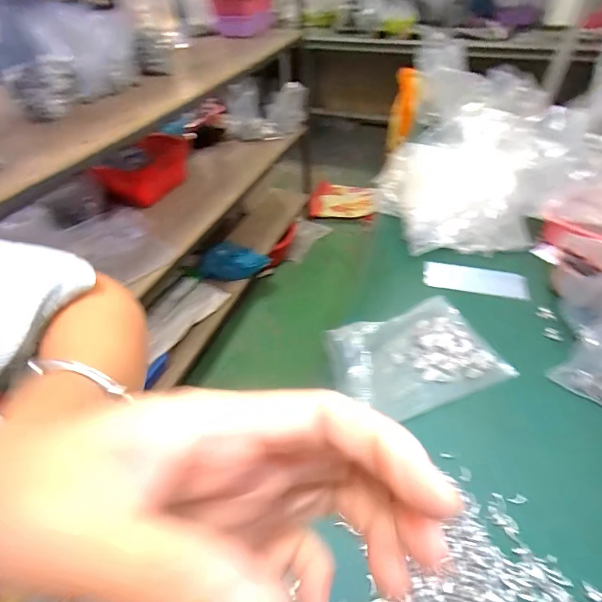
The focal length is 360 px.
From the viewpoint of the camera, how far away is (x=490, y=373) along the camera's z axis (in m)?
0.620

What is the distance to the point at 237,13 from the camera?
1253mm

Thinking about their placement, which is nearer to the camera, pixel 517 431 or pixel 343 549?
pixel 343 549

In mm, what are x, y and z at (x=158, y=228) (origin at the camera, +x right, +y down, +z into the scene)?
(-494, -250, 1252)

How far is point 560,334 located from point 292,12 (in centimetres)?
219.7

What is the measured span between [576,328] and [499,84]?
955mm

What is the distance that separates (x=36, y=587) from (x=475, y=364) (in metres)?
0.663

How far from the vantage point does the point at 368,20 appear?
205.1cm

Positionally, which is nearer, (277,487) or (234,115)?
(277,487)

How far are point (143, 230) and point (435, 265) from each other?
0.927 metres

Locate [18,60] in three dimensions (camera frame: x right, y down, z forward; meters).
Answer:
(-0.650, -0.555, 0.834)

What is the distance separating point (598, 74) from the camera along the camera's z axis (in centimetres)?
72.4

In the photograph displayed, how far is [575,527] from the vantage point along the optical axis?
0.498m

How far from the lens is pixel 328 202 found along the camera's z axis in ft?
7.337

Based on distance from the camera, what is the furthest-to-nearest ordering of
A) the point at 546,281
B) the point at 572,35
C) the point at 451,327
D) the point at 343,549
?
the point at 572,35
the point at 546,281
the point at 451,327
the point at 343,549

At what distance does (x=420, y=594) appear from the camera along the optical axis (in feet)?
1.323

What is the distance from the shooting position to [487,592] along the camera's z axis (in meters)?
0.413

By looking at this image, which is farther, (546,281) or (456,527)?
(546,281)

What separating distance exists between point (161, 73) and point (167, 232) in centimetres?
48.2

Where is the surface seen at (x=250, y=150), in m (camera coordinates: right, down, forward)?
(-0.213, -0.638, 1.532)

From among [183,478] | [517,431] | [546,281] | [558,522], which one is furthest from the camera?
[546,281]

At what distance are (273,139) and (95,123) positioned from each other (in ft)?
2.804

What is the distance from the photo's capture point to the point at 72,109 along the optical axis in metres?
0.863
